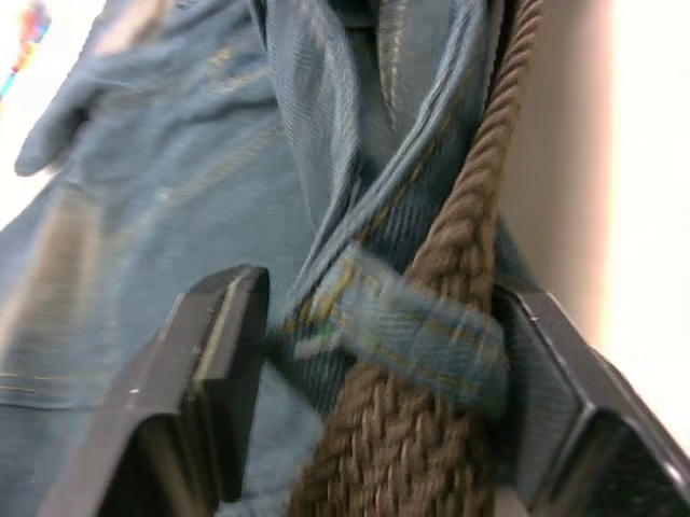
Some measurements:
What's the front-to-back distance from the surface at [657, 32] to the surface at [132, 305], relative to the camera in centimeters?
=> My estimate is 6.7 centimetres.
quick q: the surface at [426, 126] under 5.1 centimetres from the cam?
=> No.
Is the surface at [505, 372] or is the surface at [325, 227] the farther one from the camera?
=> the surface at [325, 227]
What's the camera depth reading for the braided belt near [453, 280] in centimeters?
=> About 6.7 centimetres.
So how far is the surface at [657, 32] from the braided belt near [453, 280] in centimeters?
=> About 11.4 centimetres, straight-line.
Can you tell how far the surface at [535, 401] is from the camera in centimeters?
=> 6.4 centimetres, roughly.
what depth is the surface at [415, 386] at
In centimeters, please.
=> I'd estimate 6.4 centimetres.
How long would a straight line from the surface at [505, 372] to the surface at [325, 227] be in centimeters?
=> 4.6 centimetres
